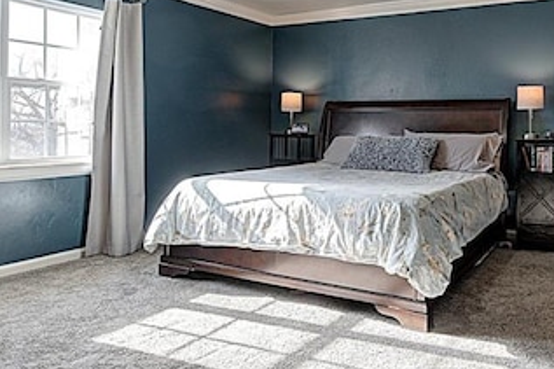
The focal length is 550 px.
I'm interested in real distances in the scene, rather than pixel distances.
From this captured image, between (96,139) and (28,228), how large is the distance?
0.85 metres

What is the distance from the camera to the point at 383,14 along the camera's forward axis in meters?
5.98

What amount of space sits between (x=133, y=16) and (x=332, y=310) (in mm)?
3211

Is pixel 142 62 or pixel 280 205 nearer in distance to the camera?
pixel 280 205

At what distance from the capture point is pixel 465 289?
3.69 meters

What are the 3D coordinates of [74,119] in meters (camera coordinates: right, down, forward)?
(-1.67, -0.57, 5.05)

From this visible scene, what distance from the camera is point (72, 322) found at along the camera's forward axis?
3476 mm

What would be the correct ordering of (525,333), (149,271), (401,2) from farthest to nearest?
(401,2)
(149,271)
(525,333)

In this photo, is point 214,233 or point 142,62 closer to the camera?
point 214,233

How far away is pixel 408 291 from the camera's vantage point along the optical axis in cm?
310

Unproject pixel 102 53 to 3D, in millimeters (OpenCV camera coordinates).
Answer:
(-1436, -1123, 4946)

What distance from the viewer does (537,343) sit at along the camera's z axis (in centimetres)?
273

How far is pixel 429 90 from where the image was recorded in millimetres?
5746

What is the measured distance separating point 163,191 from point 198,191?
1746 mm

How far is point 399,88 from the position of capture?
5954 millimetres

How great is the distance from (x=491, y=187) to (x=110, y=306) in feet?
9.64

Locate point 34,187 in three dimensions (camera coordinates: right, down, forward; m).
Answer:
(-1.82, 0.00, 4.71)

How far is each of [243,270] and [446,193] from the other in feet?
4.82

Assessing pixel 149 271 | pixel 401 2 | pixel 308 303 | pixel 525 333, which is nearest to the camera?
pixel 525 333

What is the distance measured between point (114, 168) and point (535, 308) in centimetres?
352

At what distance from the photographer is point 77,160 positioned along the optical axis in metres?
5.03

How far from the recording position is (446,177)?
4.33 m

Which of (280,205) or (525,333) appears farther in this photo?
(280,205)
